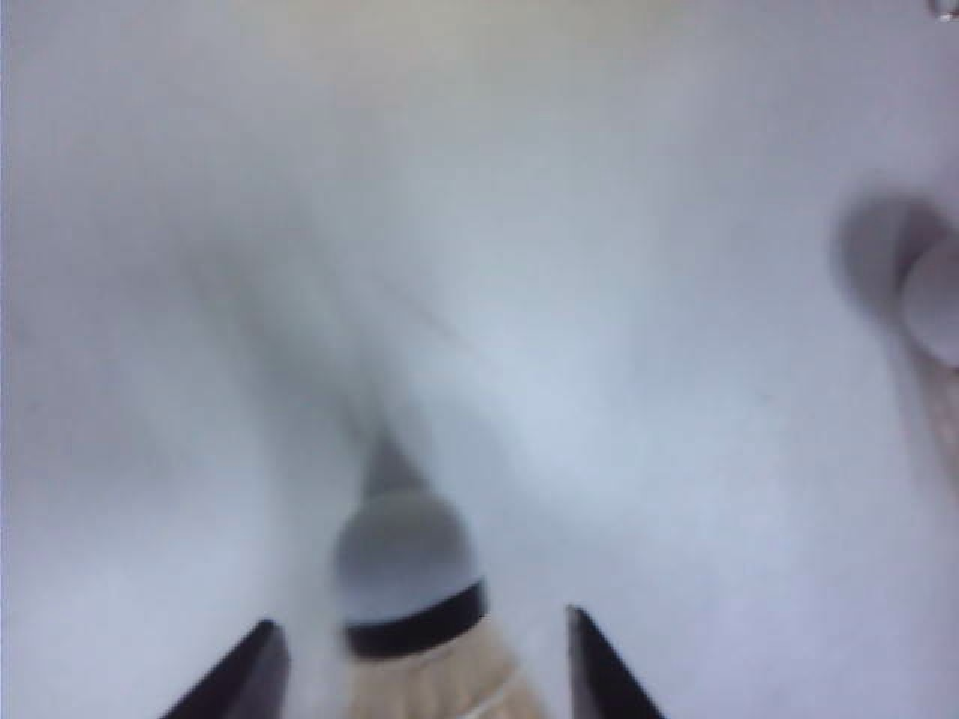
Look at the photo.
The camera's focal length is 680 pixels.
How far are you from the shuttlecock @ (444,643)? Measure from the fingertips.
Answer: 1.0in.
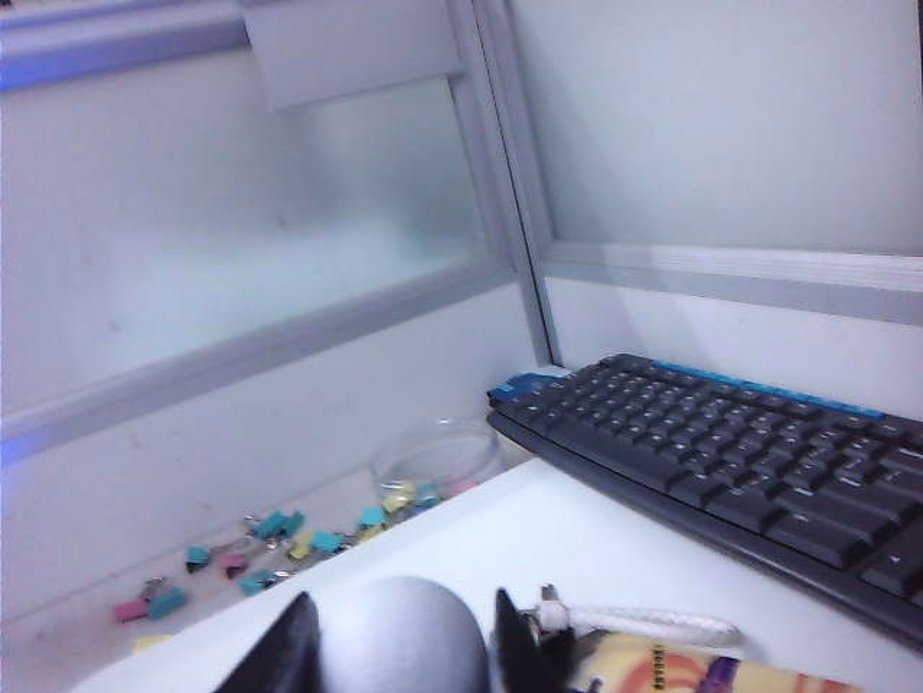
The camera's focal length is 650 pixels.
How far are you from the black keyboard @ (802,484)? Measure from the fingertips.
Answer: 11.1in.
